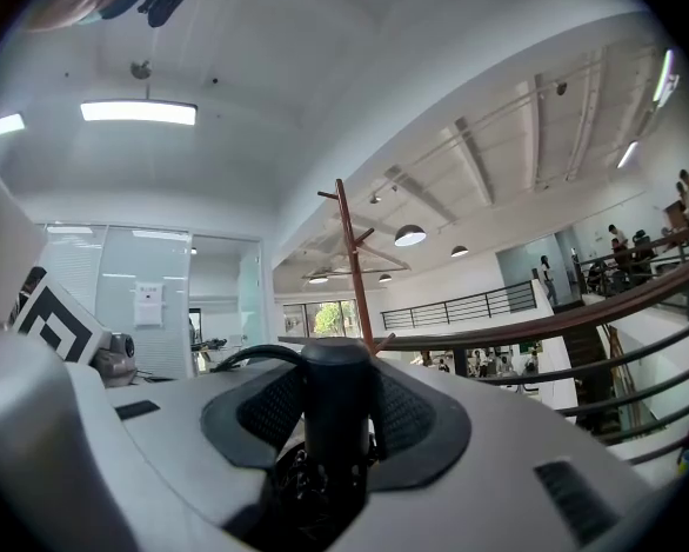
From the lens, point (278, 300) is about 213.7 in away.
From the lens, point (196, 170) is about 74.7 in away.
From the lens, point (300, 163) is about 78.3 in away.
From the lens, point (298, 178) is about 80.6 in away.
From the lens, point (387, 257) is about 27.2 in away.
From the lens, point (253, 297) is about 93.8 in away.
